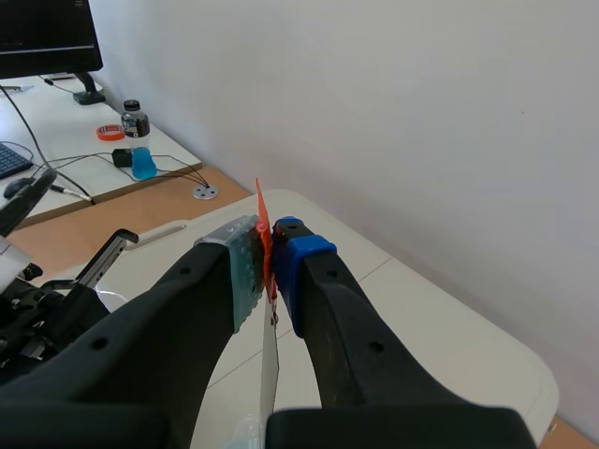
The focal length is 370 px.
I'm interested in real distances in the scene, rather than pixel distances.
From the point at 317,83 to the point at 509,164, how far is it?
1.306 ft

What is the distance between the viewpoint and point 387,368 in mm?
61

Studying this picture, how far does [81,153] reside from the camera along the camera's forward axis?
1.137 metres

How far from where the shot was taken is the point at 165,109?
50.28 inches

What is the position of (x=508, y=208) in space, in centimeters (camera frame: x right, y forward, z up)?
(31.9, 57.0, 2.2)

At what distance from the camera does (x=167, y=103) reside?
124.6 cm

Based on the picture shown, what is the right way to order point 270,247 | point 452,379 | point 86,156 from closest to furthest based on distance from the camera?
point 270,247
point 452,379
point 86,156

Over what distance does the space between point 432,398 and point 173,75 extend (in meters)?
1.267

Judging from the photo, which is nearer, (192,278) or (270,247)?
(192,278)

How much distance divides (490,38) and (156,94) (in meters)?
1.113

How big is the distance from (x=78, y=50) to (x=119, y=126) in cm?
26.8

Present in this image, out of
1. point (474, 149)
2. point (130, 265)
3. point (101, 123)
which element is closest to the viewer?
point (130, 265)

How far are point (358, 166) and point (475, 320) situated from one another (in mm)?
376

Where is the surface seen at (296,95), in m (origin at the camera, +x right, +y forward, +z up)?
(-0.019, 0.802, 0.277)

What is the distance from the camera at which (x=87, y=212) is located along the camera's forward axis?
93.9cm

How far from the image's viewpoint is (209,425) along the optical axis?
0.371 m

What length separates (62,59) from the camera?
47.04 inches

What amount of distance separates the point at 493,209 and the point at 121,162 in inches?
39.44

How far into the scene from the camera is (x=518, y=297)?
24.11 inches

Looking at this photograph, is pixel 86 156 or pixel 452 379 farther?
pixel 86 156

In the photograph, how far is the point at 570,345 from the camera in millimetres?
579

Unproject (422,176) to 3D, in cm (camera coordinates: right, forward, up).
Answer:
(21.1, 65.8, 8.3)

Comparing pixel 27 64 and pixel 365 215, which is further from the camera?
pixel 27 64
